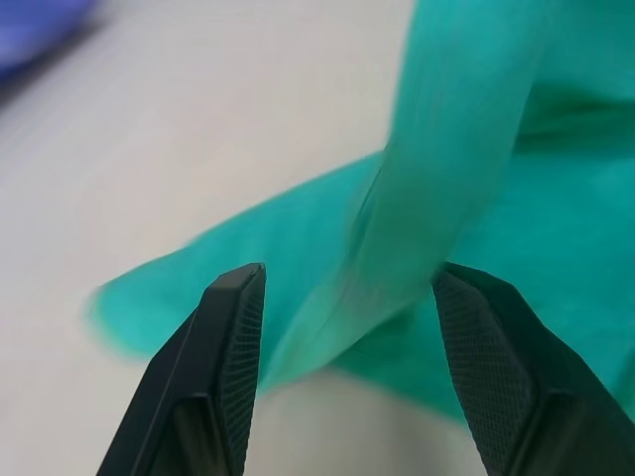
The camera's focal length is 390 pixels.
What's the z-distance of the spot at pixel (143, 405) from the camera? 61 millimetres or so.
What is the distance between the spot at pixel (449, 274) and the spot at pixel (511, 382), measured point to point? They're about 30 millimetres apart.
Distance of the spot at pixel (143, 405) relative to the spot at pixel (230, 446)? Around 17 millimetres, point to point.
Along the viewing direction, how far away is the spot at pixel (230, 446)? The depth is 67 millimetres.
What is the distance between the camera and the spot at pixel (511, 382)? Maybe 63 millimetres.
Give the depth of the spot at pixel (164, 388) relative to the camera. Close to 62 millimetres.
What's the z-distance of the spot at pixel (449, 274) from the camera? 89 millimetres from the camera.
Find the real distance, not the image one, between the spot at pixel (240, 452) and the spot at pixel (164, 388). Roughly 21 millimetres.
